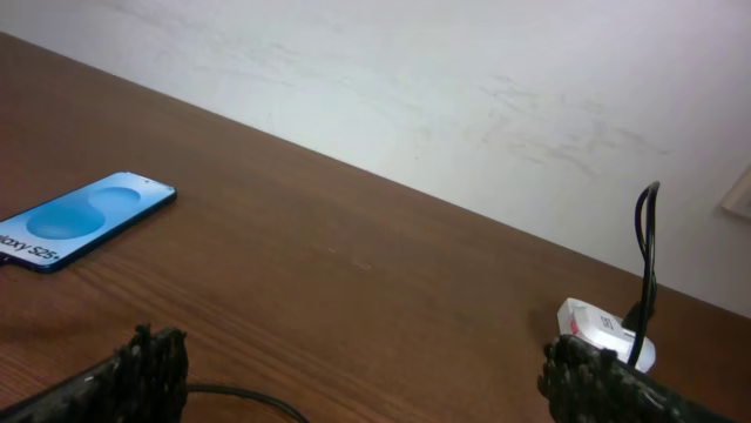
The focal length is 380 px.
Q1. How far should I advance the hand so its fingertips are level with the phone near x=51, y=234?
A1. 21cm.

Q2. What's the sideways correction so the jaws line up with the phone near x=51, y=234?
A2. 27cm left.

